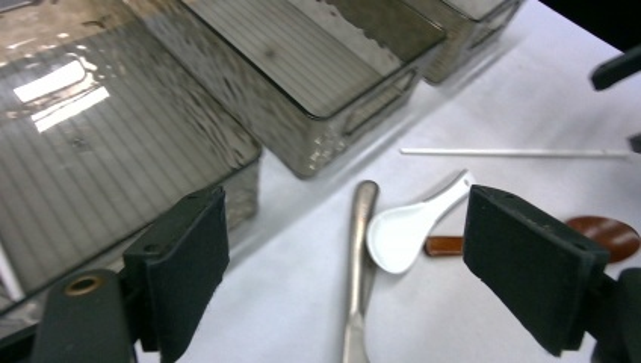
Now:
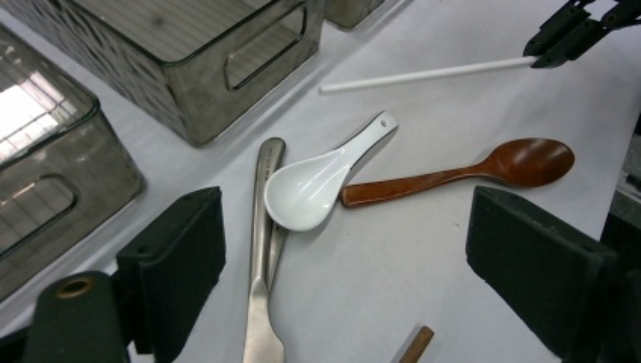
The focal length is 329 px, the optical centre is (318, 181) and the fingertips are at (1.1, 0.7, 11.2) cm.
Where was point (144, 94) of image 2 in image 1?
[267, 127]
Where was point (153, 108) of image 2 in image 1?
[271, 139]
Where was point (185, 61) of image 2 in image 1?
[329, 117]
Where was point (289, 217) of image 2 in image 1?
[384, 259]
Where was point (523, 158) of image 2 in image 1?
[593, 234]
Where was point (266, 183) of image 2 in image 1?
[368, 226]
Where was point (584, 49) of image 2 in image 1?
out of view
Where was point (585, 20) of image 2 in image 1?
out of view
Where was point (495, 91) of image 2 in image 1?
[565, 163]
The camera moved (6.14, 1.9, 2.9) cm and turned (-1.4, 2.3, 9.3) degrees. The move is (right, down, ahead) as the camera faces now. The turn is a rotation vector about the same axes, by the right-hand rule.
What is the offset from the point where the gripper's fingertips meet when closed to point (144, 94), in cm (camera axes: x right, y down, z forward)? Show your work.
Same point in image 1: (267, 127)
Lens distortion: small
With the camera's turn undone = (267, 127) rotated by (1.4, -2.3, -9.3) degrees = (244, 128)
Disparity in x = 244 − 144 = 100 px
Pixels from centre = 244 − 318 = -74 px
Depth = (focal length × move right − pixels from centre × move ahead) ÷ disparity = (329 × 6.14 − (-74) × 2.9) ÷ 100 = (2020.06 − (-214.6)) ÷ 100 = 2234.66 ÷ 100 = 22.3 cm
Right of the camera ≈ -11.9 cm
Down from the camera ≈ -6.0 cm
From the fingertips = (right, down, depth) − fingertips = (-11.9, -6.0, 22.3) − (1.1, 0.7, 11.2) = (-13.0, -6.7, 11.1) cm
Between the fingers? no
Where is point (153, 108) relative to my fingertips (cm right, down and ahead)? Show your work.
Same point in image 1: (271, 139)
Lens distortion: small
With the camera's turn undone = (271, 139) rotated by (1.4, -2.3, -9.3) degrees = (250, 140)
Disparity in x = 250 − 153 = 97 px
Pixels from centre = 250 − 318 = -68 px
Depth = (focal length × move right − pixels from centre × move ahead) ÷ disparity = (329 × 6.14 − (-68) × 2.9) ÷ 97 = (2020.06 − (-197.2)) ÷ 97 = 2217.26 ÷ 97 = 22.9 cm
Right of the camera = (x − centre x) × depth ÷ focal length = (153 − 318) × 22.9 ÷ 329 = -11.5 cm
Down from the camera = (y − centre y) × depth ÷ focal length = (108 − 181) × 22.9 ÷ 329 = -5.1 cm
From the fingertips = (right, down, depth) − fingertips = (-11.5, -5.1, 22.9) − (1.1, 0.7, 11.2) = (-12.6, -5.8, 11.7) cm
Between the fingers? no
